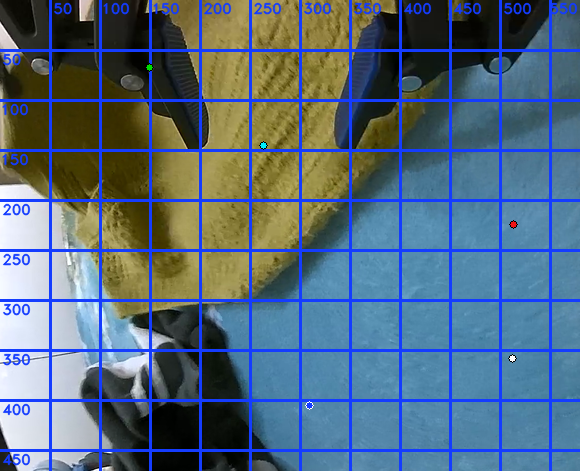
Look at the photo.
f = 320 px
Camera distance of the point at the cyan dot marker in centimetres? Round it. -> 18 cm
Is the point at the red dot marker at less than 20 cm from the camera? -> yes
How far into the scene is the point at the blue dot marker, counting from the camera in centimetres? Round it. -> 19 cm
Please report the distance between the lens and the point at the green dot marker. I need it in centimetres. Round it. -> 7 cm
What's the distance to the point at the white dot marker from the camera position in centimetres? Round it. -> 10 cm
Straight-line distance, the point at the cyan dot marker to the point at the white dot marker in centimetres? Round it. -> 17 cm
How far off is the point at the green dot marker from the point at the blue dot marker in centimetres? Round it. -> 20 cm
